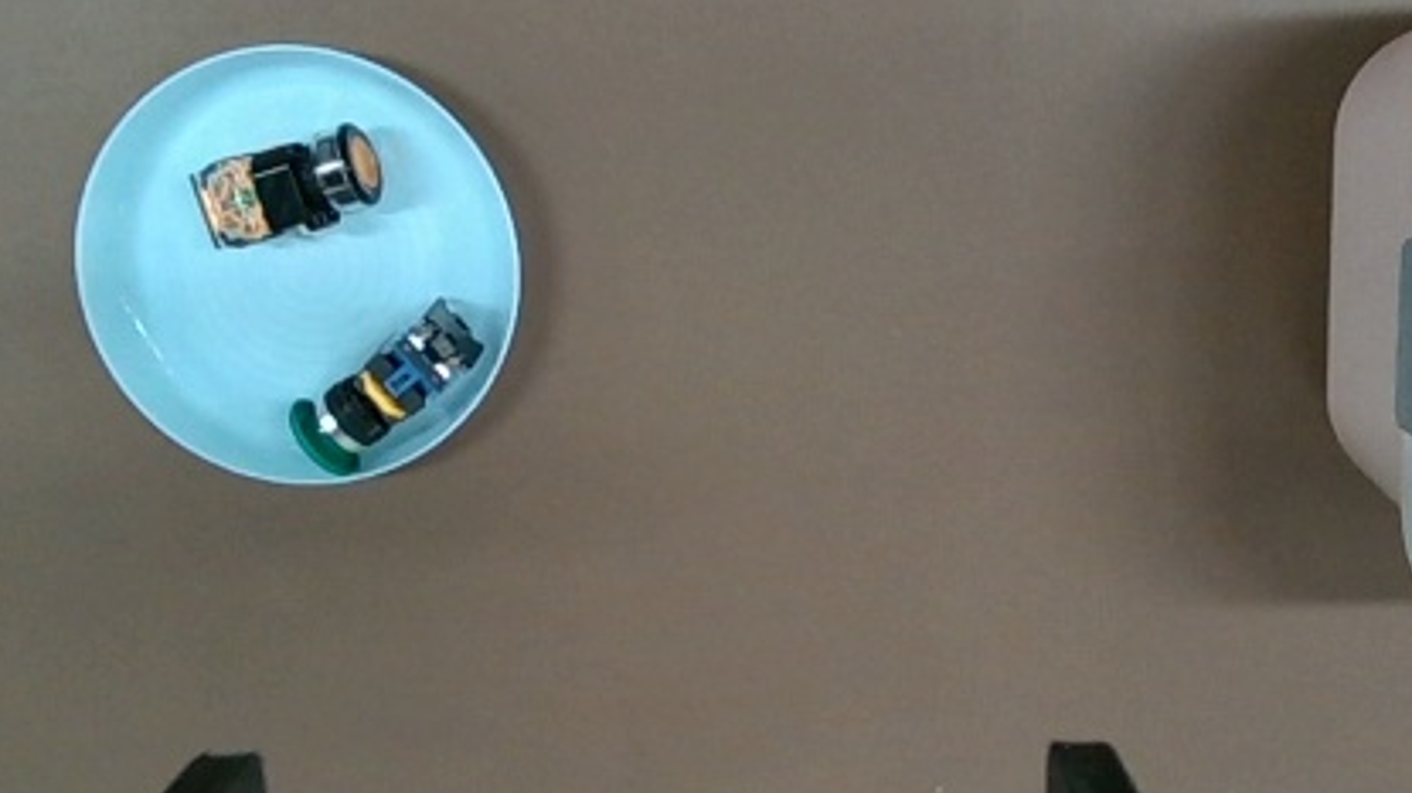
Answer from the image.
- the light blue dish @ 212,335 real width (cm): 18.7
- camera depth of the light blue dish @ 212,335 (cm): 57.0
